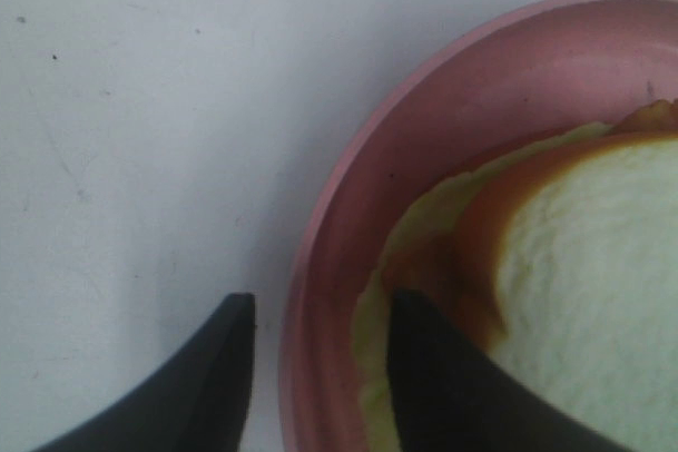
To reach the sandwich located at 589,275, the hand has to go right.
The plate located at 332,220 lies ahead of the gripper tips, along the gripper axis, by 4.1 centimetres.
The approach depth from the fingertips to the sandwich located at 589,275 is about 1.7 centimetres.
